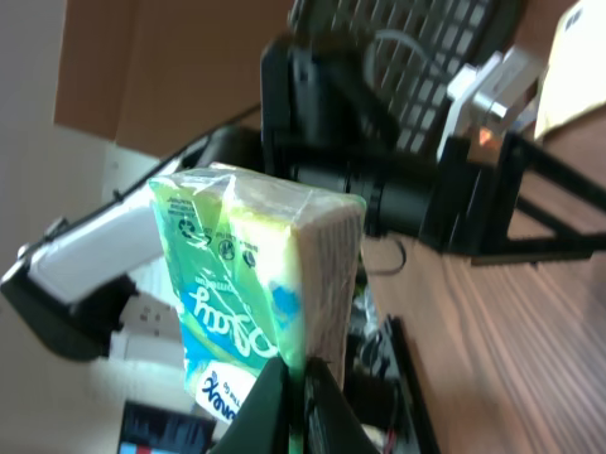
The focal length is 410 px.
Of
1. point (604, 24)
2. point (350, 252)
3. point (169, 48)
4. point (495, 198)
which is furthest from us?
point (169, 48)

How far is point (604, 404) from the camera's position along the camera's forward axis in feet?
0.894

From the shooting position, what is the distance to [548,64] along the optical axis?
43.9cm

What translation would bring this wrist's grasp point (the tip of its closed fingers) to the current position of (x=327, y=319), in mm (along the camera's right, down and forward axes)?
(8, -12, 4)

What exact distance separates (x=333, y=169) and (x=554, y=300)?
223 mm

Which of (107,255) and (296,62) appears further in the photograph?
(107,255)

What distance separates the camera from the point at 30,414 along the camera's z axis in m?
3.490

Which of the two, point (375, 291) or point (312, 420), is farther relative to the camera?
point (375, 291)

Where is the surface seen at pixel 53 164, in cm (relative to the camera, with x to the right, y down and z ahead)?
(-169.9, -42.6, 274.3)

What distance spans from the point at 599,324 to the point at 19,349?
4.016 metres

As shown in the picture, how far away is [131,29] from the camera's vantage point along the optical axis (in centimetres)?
83.8

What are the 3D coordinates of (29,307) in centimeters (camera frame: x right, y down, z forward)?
(-24.7, 7.2, 36.2)

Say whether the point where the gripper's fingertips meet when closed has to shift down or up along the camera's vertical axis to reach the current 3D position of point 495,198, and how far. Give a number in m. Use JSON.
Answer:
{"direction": "up", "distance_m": 0.049}

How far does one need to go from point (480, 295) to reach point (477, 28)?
35.3 centimetres

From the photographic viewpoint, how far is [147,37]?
84.5cm

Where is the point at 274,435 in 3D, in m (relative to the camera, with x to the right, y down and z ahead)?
(-0.004, 0.032, 0.063)

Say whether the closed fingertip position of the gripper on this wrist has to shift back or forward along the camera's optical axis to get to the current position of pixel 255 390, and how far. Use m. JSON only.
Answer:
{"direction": "back", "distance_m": 0.020}

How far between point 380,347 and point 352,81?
0.447 meters

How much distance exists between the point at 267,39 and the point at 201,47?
0.459 feet

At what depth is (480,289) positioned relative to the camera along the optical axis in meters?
0.443

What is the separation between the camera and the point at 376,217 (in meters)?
0.265

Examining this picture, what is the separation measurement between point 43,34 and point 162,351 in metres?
2.853

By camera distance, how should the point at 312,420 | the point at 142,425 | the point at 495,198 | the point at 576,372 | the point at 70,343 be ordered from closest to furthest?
1. the point at 312,420
2. the point at 495,198
3. the point at 576,372
4. the point at 70,343
5. the point at 142,425

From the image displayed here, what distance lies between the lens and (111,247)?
336 millimetres

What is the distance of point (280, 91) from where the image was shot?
0.254 metres

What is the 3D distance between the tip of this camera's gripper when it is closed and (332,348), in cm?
1.3

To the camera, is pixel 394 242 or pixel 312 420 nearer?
pixel 312 420
